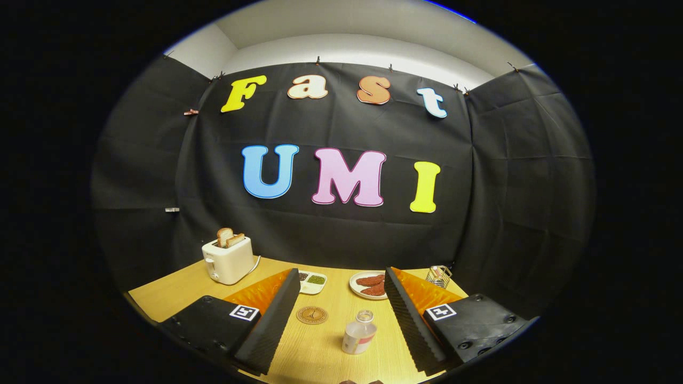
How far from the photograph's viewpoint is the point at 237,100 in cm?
77.3

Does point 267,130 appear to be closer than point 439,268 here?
No

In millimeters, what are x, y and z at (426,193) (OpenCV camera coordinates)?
(414, -30, 844)

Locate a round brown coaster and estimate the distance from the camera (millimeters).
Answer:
[312, 315], 374 millimeters

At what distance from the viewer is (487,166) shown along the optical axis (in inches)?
30.05

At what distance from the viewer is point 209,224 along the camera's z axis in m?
0.79

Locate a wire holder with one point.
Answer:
(438, 276)

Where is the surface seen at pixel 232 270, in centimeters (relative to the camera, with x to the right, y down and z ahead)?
(-39.9, 29.0, 47.0)

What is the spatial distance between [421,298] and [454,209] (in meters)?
0.96

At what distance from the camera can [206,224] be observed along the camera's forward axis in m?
0.79

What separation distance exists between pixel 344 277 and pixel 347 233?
0.852 ft

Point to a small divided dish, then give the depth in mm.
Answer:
(312,282), 570 mm

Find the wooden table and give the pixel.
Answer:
[171, 293]

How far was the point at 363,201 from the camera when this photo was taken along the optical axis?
0.83m

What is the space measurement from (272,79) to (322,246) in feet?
3.92

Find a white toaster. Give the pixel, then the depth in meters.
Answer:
(228, 260), 0.453 meters

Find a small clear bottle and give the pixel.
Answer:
(359, 333)

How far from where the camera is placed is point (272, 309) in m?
0.07

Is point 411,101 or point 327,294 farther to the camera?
point 411,101

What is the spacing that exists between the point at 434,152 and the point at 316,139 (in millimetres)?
635

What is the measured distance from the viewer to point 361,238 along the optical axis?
0.83 m

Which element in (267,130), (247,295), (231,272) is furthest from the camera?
(267,130)

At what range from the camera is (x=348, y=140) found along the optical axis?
0.82m
